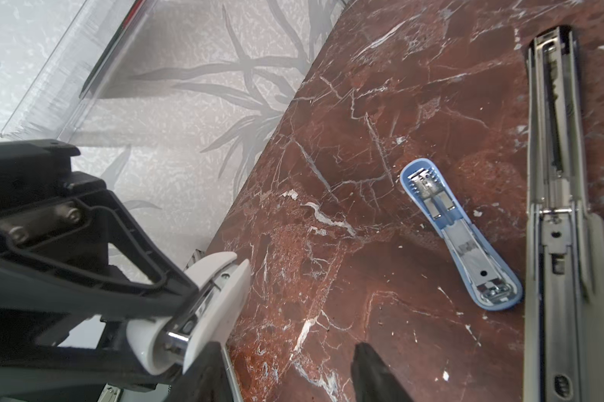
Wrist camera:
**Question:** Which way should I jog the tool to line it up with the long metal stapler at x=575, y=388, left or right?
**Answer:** right

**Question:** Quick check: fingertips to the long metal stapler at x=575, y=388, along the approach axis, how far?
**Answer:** about 0.6 cm

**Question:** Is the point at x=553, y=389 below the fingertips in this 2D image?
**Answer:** yes

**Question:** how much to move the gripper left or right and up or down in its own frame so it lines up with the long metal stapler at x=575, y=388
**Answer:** right 13.2 cm / down 3.3 cm

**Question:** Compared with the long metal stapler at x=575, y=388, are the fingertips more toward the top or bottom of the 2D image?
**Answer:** top

